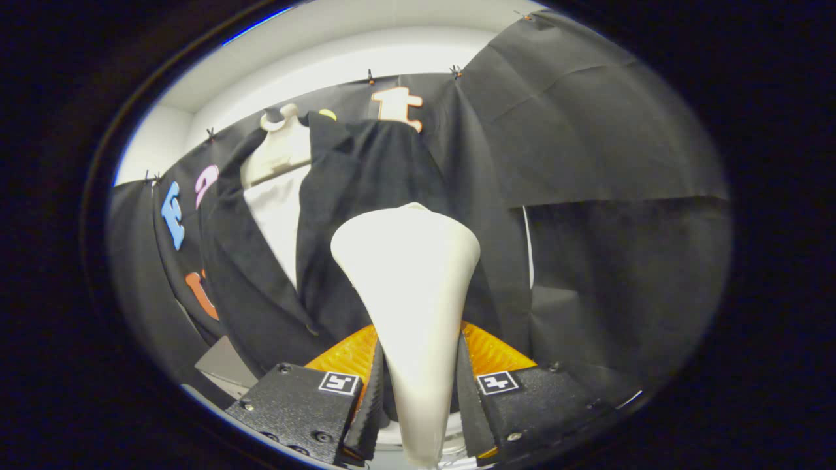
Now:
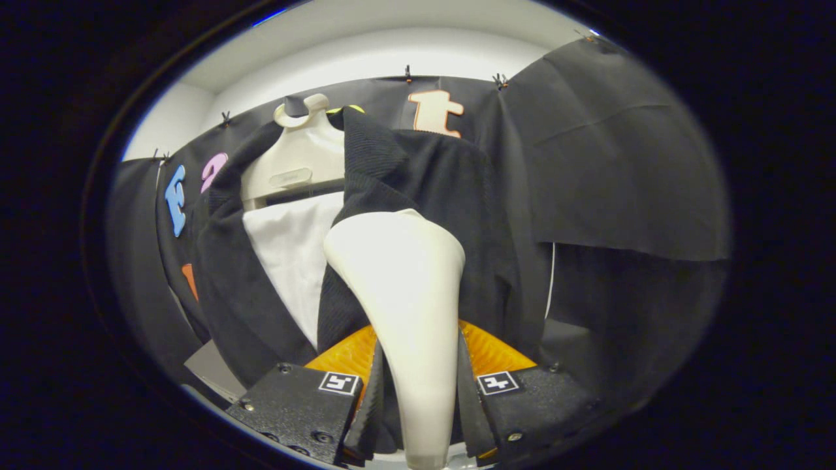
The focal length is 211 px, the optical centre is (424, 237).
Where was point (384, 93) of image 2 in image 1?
[350, 96]
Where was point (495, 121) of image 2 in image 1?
[454, 107]
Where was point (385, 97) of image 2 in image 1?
[351, 100]
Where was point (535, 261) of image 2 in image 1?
[510, 228]
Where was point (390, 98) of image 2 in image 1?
[356, 100]
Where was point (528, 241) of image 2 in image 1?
[500, 210]
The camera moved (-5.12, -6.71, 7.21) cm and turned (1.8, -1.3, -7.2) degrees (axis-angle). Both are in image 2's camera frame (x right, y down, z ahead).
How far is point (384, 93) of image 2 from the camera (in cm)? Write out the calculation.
In image 1: (350, 96)
Lens distortion: too large to triangulate
Depth ≈ 49.0 cm
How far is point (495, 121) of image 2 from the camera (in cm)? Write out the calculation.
In image 1: (454, 107)
Lens distortion: too large to triangulate
Depth ≈ 59.0 cm
